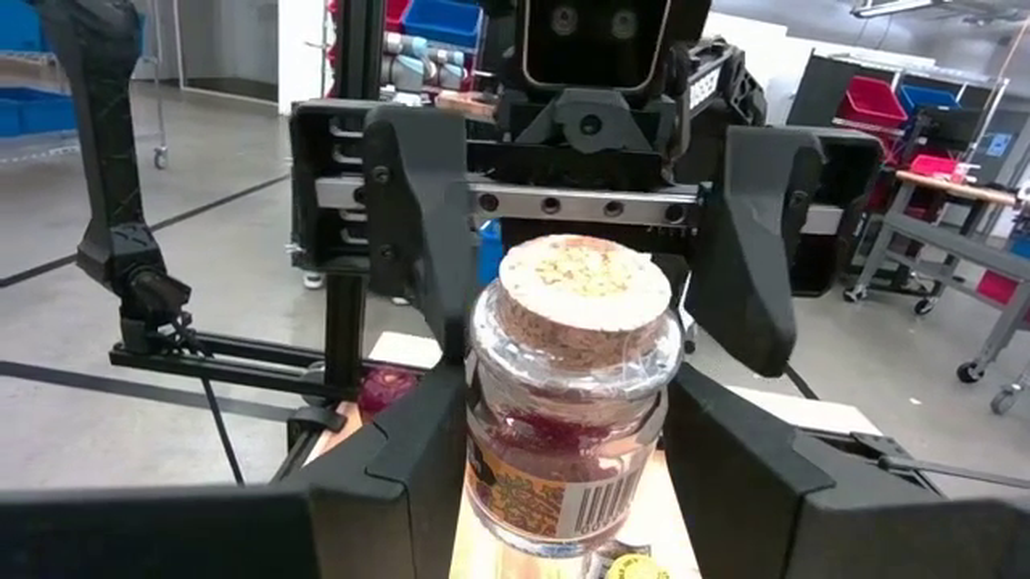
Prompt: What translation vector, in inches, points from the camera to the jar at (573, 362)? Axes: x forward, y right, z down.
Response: (3.4, 0.4, 0.5)

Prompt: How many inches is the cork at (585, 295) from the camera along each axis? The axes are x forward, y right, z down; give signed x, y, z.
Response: (3.6, 0.5, 0.0)

